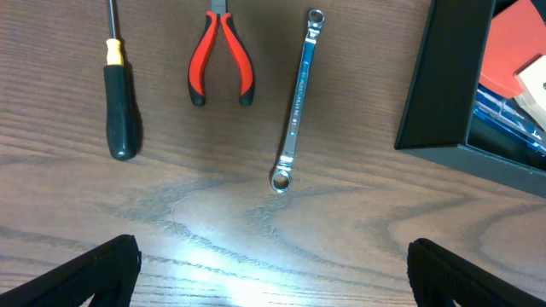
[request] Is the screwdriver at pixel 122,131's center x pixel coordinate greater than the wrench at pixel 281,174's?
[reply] No
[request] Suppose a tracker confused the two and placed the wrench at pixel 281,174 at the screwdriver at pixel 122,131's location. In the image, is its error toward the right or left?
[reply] Left
